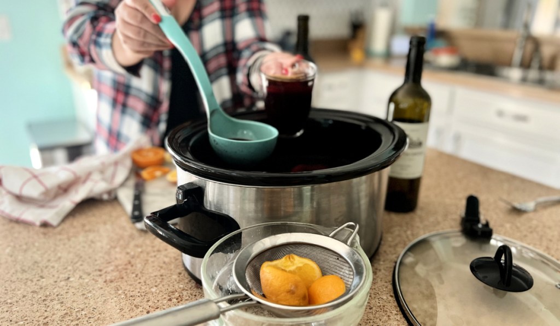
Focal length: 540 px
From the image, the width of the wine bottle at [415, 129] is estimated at 2.7 in.
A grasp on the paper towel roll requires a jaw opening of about 4.5 in.
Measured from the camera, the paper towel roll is 118.4 in away.
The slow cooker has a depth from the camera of 26.0 in.
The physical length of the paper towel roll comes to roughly 10.9 in.
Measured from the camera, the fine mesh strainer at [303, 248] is 26.5 in away.
